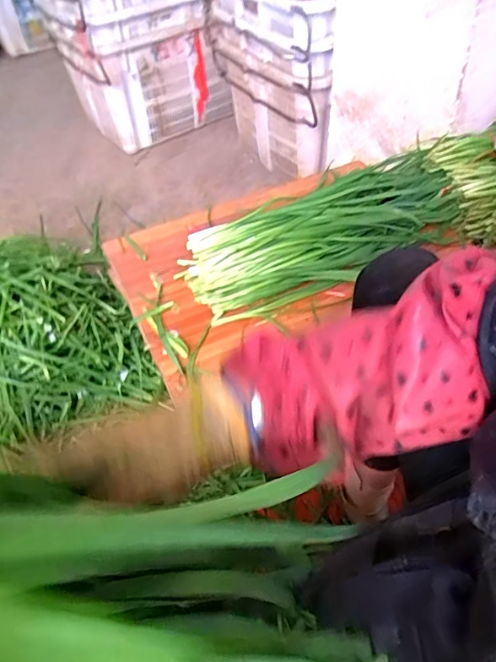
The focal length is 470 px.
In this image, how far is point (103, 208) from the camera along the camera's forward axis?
4.360 ft

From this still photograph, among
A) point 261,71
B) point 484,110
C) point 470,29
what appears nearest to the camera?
point 470,29

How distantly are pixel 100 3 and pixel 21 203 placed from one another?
569 mm

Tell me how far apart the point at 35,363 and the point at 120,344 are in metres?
0.15

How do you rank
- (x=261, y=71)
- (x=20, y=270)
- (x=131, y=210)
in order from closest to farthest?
(x=20, y=270)
(x=261, y=71)
(x=131, y=210)

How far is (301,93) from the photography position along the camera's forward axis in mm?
1048

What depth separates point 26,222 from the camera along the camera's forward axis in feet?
4.42

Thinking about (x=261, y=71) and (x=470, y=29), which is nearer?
(x=470, y=29)

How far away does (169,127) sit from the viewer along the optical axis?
1447 mm

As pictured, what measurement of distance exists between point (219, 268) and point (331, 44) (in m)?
0.62

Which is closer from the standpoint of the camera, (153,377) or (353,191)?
(353,191)

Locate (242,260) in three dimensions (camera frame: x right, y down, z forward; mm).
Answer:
(-8, -101, 675)

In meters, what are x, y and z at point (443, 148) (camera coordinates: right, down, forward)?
(0.322, -0.302, 0.776)

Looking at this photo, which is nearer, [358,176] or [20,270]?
[358,176]

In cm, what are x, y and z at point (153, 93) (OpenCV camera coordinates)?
(-27.3, -68.4, 135.4)

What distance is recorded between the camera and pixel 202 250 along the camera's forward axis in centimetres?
72.8

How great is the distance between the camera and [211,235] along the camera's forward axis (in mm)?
732

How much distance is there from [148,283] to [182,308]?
3.78 inches

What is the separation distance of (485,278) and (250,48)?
1.06 metres

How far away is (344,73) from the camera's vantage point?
101.1 cm

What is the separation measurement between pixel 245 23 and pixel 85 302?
74.8cm

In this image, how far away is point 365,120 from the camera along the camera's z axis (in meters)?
0.99

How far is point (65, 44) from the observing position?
48.40 inches
